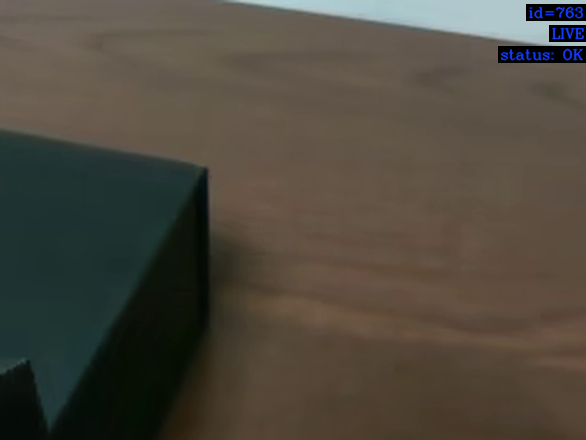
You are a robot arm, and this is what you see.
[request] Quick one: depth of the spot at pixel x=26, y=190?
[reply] roughly 10.8 in
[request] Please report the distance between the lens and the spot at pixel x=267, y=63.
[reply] roughly 20.9 in
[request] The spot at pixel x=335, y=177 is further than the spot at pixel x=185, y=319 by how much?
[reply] roughly 4.9 in
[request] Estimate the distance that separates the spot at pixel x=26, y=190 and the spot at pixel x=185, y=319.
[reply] roughly 3.1 in
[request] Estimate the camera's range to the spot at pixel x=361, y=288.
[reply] roughly 14.1 in
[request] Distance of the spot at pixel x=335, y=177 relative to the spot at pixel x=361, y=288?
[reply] roughly 3.6 in
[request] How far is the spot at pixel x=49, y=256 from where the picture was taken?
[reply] roughly 9.8 in
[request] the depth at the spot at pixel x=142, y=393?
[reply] roughly 10.5 in
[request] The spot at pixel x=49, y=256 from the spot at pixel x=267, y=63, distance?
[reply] roughly 12.4 in
